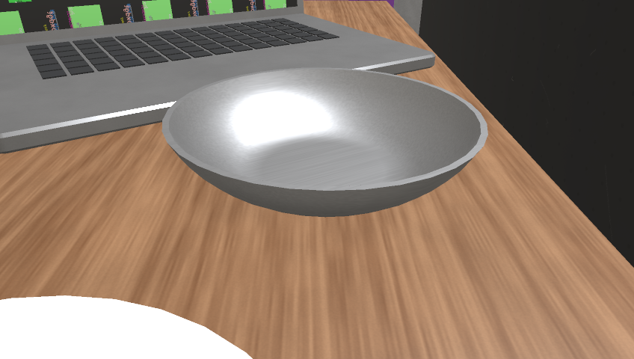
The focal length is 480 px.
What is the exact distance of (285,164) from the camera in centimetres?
24.9

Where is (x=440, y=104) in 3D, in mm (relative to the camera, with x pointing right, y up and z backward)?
(67, 41, -258)

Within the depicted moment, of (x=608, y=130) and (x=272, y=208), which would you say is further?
(x=608, y=130)

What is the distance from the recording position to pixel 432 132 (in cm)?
25.4

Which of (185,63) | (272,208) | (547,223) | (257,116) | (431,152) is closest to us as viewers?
(272,208)

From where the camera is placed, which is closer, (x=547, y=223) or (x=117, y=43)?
(x=547, y=223)

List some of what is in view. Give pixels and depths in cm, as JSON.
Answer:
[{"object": "bowl", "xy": [324, 138], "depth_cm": 27.8}]

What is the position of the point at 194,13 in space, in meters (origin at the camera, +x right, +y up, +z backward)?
(-0.132, 0.179, -0.514)

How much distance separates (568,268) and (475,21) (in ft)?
1.363

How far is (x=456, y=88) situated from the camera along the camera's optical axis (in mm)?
374

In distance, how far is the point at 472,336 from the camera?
6.05 inches

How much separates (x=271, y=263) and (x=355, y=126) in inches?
4.87

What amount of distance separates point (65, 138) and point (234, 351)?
8.36 inches

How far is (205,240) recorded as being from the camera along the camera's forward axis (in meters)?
0.197

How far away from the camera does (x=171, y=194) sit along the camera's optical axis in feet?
0.753

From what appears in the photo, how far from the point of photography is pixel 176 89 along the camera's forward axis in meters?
0.328

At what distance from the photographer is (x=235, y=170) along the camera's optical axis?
0.783 feet

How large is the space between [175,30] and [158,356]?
428 millimetres
